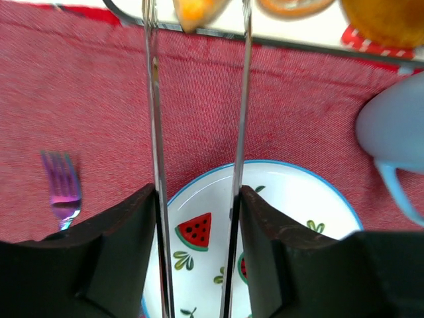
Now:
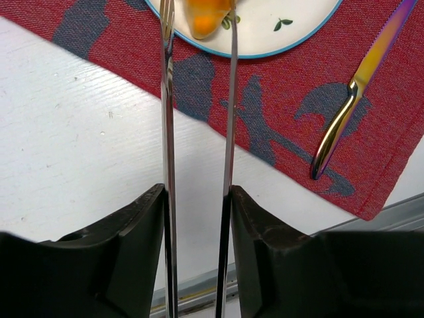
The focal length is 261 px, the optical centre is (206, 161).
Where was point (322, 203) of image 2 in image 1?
out of view
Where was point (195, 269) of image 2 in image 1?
out of view
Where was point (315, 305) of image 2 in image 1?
on the gripper
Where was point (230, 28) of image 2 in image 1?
out of view
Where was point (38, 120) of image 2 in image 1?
out of view
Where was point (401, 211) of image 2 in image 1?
out of view
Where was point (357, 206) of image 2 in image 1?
out of view
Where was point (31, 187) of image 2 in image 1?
out of view
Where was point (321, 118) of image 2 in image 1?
out of view
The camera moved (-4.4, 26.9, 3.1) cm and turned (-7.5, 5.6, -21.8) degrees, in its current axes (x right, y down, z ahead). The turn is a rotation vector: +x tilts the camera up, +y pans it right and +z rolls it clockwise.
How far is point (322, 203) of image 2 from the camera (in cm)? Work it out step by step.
Same point in image 1: out of view, so can't triangulate
Estimated depth ~ 29.5 cm
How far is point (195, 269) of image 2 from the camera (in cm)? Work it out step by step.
Same point in image 1: out of view, so can't triangulate
Estimated depth ~ 29.8 cm
